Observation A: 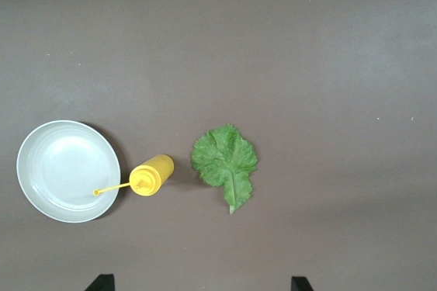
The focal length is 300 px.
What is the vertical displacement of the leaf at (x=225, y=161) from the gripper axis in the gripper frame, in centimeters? Estimate: 3.6 cm up.
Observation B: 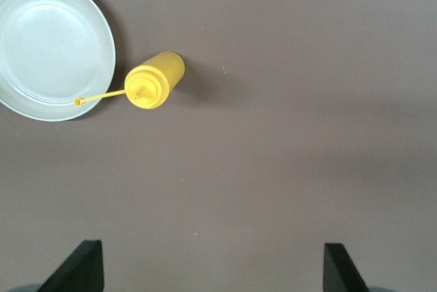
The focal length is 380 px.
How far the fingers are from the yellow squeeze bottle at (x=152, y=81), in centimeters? 25.8 cm.
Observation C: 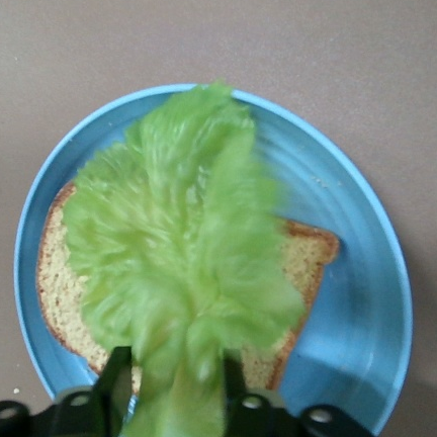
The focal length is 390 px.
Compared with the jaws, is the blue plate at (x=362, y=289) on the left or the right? From what I can see, right.
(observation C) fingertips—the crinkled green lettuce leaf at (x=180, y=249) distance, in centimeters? It's 5.2 cm.
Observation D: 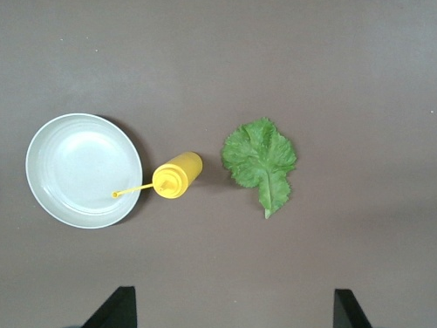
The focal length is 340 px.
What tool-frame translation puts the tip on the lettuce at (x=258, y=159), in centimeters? 1.2 cm to the right, 3.6 cm up and 41.1 cm forward, relative to the hand.
